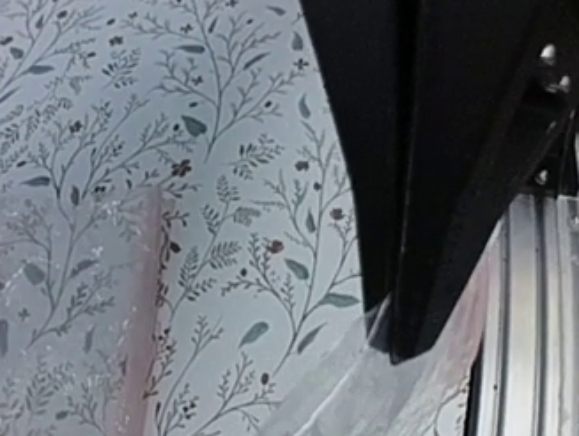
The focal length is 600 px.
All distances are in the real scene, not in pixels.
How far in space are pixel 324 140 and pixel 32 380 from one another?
312mm

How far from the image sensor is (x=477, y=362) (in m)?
0.404

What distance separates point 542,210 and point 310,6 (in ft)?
1.374

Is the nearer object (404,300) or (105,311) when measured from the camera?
(404,300)

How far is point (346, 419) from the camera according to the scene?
125 millimetres

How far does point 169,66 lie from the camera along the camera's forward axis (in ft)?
1.943

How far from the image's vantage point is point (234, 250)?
18.40 inches

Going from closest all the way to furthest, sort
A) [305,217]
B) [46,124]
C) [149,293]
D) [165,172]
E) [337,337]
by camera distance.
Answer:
[337,337]
[149,293]
[305,217]
[165,172]
[46,124]

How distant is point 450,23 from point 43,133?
0.537m

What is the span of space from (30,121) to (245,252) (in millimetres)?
275

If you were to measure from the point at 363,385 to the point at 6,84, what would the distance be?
60.5 centimetres

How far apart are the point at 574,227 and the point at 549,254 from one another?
1.42 inches

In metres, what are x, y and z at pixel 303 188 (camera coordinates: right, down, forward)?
(0.012, -0.024, 0.496)

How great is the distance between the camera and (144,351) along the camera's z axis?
42.3 cm

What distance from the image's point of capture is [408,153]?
0.105 m

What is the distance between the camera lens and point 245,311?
438 mm

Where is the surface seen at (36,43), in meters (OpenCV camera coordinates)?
(-0.291, -0.201, 0.635)

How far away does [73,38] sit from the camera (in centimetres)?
63.5

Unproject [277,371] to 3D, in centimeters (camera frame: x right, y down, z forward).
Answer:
(-0.8, 10.6, 41.0)

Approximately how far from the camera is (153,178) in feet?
1.680

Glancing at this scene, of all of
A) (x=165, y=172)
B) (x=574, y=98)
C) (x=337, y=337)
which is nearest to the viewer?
(x=574, y=98)

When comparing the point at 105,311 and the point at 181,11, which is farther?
the point at 181,11
